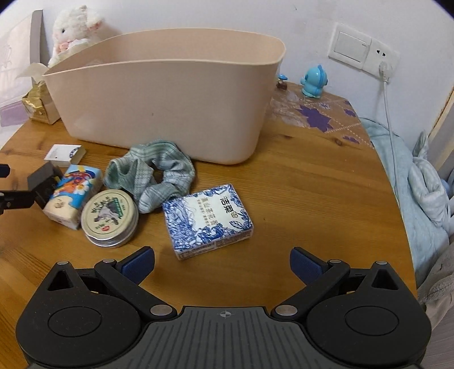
Let's figure out how wide the blue-and-white tissue pack is. Measure in centimetres. A rough figure will do. Edge to edge, the blue-and-white tissue pack spans 6 cm.
How far into the scene is the beige bin, counting from the camera, in centimetres? A rough figure will do. The beige bin lies at roughly 15 cm from the camera.
Where along the depth axis is the blue-and-white tissue pack, counting from the camera, in centimetres? A rough figure will do. Seen from the camera, the blue-and-white tissue pack lies at a depth of 16 cm.
